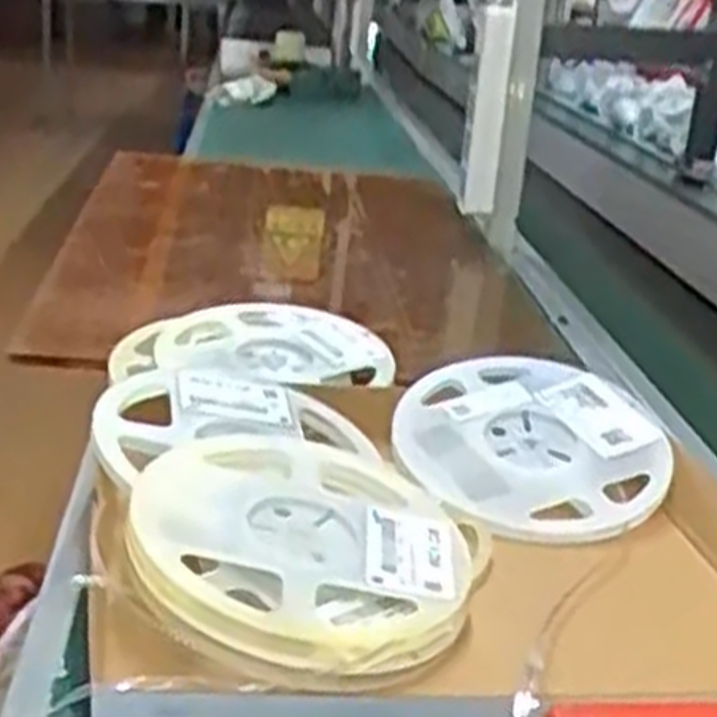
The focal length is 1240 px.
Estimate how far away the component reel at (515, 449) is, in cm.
79.4
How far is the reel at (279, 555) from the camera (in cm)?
63.4
